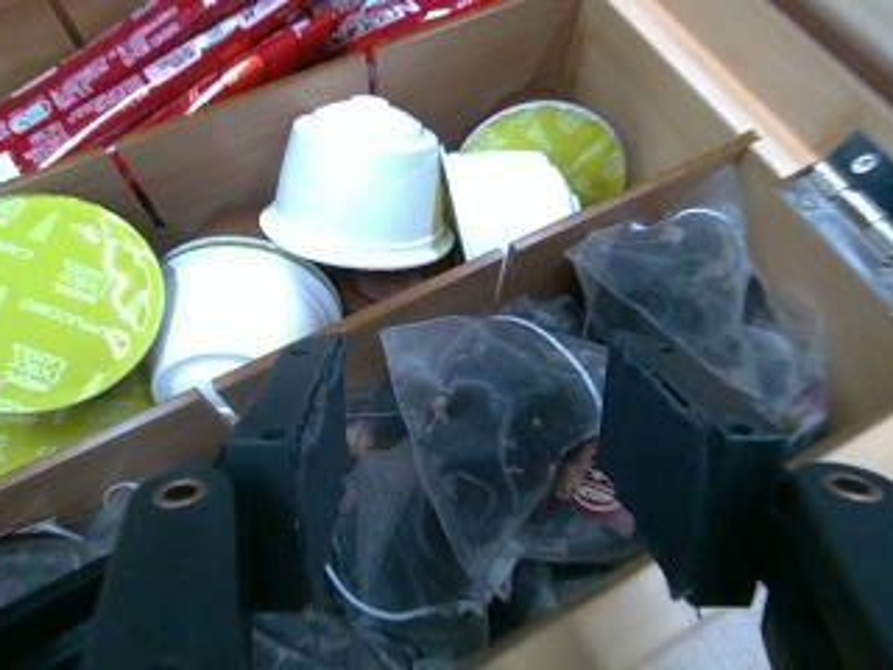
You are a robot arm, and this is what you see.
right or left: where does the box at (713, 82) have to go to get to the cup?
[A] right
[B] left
[B]
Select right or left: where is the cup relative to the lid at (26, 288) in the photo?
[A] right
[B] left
[A]
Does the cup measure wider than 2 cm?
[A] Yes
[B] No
[A]
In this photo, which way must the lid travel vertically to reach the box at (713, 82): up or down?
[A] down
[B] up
[B]
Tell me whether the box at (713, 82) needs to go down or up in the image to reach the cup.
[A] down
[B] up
[A]
